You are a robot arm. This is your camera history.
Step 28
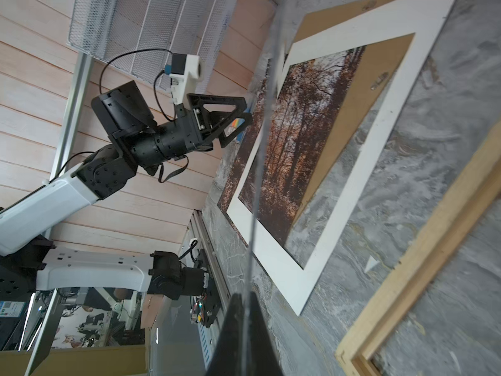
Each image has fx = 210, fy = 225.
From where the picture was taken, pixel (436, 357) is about 172 millimetres away.
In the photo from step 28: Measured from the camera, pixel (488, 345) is 153 millimetres away.
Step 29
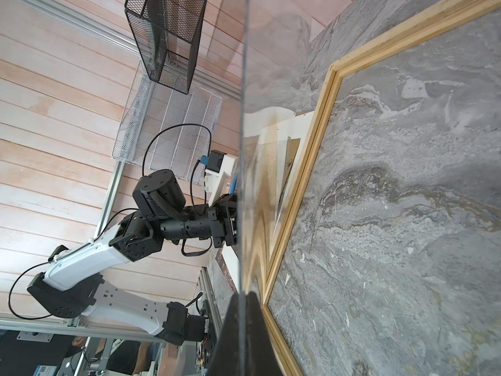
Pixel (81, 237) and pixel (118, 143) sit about 397 millimetres from each other.
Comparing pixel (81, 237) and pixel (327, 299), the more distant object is pixel (81, 237).
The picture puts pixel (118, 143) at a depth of 677 millimetres.
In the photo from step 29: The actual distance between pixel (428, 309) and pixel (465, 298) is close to 27 millimetres.
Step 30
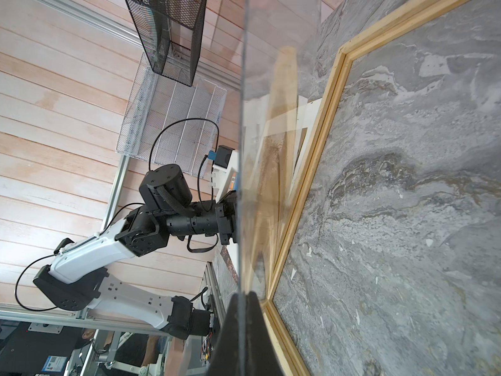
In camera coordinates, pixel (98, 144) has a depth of 772 millimetres.
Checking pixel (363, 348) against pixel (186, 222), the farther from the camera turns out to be pixel (186, 222).
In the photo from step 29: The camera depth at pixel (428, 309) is 175 millimetres.
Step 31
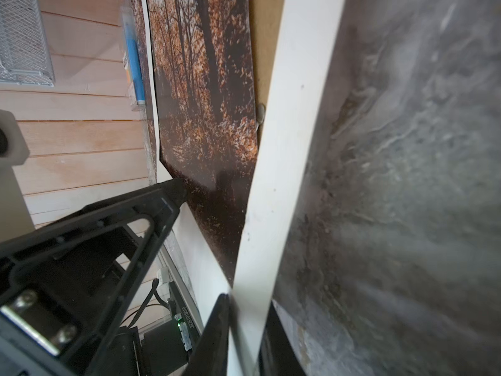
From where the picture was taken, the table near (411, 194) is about 61 millimetres away.
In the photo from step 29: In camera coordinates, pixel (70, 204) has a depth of 762 millimetres.
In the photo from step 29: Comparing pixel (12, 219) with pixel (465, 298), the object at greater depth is pixel (12, 219).
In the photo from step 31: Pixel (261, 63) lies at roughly 97 millimetres from the camera.
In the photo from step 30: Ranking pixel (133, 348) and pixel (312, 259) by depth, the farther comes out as pixel (133, 348).
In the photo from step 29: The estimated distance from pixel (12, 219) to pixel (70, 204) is 182 millimetres.
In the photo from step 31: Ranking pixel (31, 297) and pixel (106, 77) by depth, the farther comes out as pixel (106, 77).
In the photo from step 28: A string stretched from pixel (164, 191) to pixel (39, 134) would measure 366 millimetres.
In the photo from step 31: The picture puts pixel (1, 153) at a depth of 118 millimetres.
